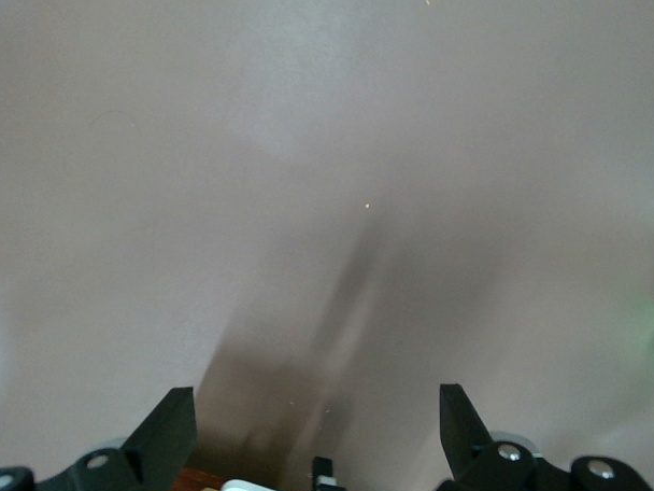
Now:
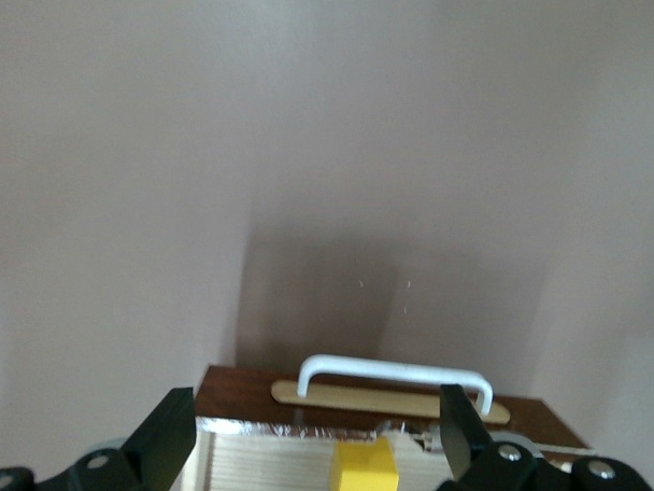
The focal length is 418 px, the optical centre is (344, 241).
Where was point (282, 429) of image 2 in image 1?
out of view
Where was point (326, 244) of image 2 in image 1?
[273, 369]
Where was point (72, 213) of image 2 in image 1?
[88, 304]
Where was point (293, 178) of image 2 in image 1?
[260, 319]
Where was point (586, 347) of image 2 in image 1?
hidden
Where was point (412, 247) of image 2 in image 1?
[336, 384]
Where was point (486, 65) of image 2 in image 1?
[421, 276]
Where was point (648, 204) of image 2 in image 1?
[519, 393]
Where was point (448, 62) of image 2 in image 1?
[393, 269]
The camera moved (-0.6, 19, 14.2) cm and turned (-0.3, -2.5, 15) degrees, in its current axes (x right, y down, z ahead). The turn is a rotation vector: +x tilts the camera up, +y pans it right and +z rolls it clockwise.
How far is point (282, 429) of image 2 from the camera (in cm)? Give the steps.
In image 1: out of view, so can't triangulate
Estimated depth ≈ 30.1 cm
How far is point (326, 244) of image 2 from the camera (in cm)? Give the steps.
In image 1: (273, 369)
Lens distortion: small
Without the rotation = (273, 369) rotated by (0.3, 2.5, -15) degrees = (326, 378)
Parallax in y = 378 - 244 = 134 px
Pixels from centre = 378 - 241 = 137 px
Depth = (focal length * move down - pixels from centre * move ahead) / parallax = (418 * 19 - 137 * 14.2) / 134 = (7942 - 1945.4) / 134 = 5996.6 / 134 = 44.8 cm
